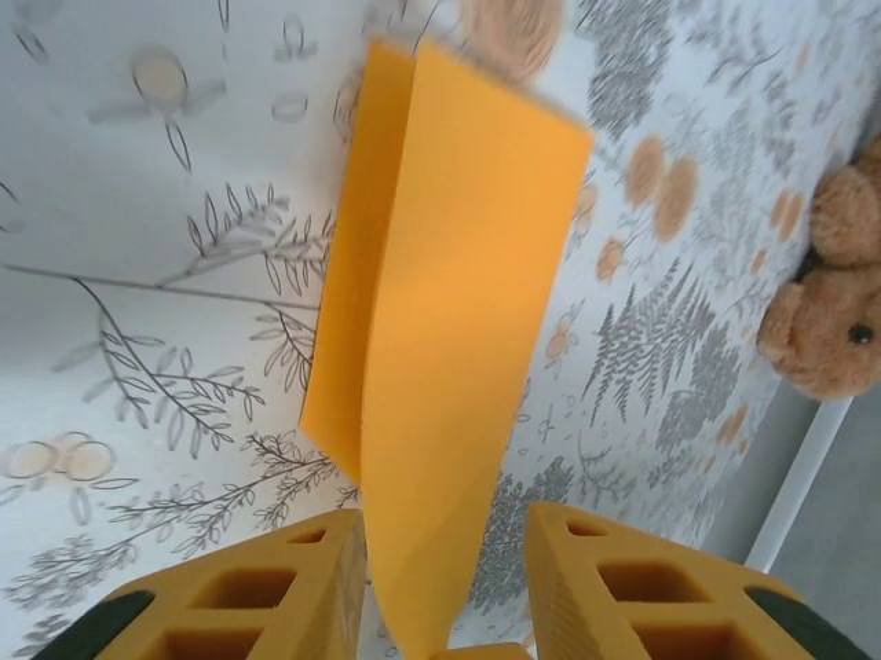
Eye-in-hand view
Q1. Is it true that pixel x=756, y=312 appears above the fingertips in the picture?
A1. Yes.

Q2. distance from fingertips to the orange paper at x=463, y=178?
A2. That's about 0.088 metres.

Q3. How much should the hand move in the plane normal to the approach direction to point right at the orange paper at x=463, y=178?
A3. Shift 0.005 metres to the right and 0.047 metres up.

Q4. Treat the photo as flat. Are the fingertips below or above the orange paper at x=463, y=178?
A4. In the photo, the fingertips are below the orange paper at x=463, y=178.

